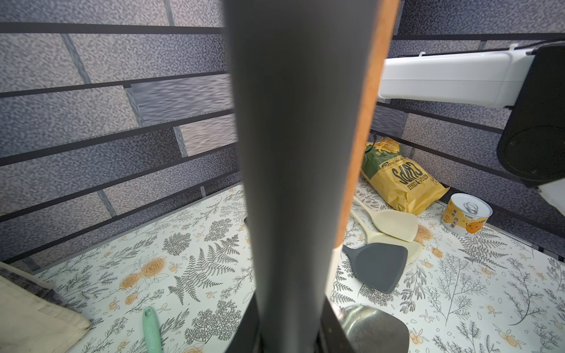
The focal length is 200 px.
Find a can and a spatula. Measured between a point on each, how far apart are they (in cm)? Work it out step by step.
Can: pixel (468, 212), depth ≈ 43.4 cm
Spatula: pixel (397, 223), depth ≈ 48.9 cm
Gap in the image plane ≈ 12.9 cm
Depth gap = 48.9 − 43.4 = 5.5 cm
Total distance = √(gap in the image plane² + depth gap²) = √(12.9² + 5.5²) = 14.0 cm
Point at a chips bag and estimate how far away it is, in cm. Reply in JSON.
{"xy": [409, 189], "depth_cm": 52.4}
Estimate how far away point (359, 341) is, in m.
0.295
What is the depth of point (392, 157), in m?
0.570
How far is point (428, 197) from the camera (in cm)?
55.2
